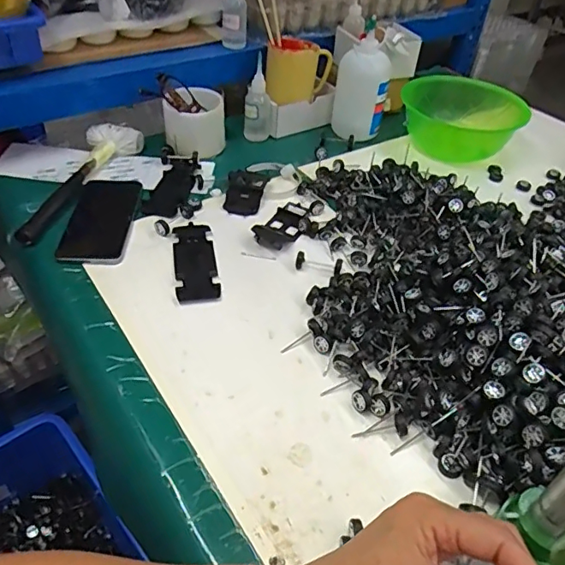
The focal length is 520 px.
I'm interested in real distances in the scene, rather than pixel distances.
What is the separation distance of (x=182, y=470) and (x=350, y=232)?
1.161 feet

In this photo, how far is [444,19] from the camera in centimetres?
106.2

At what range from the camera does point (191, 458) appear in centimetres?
42.5

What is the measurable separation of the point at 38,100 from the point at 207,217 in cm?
28.4

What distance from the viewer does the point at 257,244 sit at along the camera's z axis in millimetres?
627

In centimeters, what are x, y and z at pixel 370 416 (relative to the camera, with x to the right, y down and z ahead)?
(7.8, 11.9, 46.0)

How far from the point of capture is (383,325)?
51.4 cm

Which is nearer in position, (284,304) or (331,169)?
(284,304)

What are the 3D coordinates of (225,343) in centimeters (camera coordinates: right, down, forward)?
(-5.7, 6.1, 51.7)

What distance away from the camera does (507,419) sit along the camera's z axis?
1.363ft

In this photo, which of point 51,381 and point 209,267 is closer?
point 209,267

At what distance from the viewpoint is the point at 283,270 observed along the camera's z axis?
595mm

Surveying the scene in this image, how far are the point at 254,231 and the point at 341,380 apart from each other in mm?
230

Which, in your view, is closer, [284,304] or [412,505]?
[412,505]

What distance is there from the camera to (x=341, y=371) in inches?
19.48

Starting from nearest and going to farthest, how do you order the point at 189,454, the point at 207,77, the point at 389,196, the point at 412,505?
the point at 412,505, the point at 189,454, the point at 389,196, the point at 207,77

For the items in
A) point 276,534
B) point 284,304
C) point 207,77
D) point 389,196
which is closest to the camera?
point 276,534

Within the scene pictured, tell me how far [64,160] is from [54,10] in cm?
22.1

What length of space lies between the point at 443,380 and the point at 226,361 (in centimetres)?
20.2

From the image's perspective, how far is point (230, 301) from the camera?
55.6 centimetres

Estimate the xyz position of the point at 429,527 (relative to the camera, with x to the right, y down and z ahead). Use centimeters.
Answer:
(7.7, 12.8, 27.1)

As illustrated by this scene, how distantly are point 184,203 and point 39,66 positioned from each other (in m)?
0.282

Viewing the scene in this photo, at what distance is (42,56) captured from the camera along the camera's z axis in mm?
690
